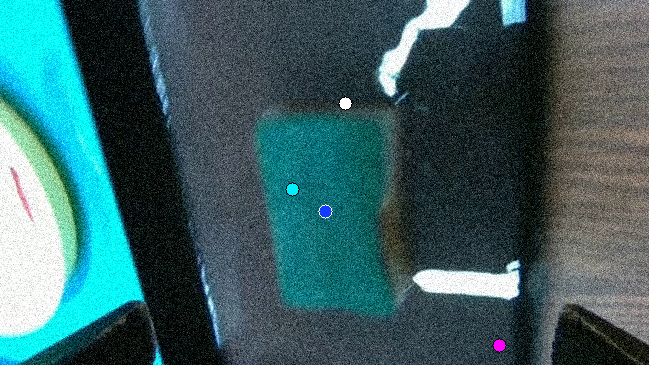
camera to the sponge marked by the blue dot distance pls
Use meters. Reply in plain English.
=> It's about 0.204 meters away.
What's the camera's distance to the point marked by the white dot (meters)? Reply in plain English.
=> The depth is 0.208 meters.
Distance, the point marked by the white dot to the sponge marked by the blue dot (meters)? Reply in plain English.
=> About 0.049 meters.
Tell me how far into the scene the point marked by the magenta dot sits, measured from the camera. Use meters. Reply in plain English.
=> It's about 0.231 meters away.
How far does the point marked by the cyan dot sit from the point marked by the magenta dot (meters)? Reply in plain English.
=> My estimate is 0.130 meters.
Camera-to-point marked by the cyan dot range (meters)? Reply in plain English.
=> 0.204 meters.
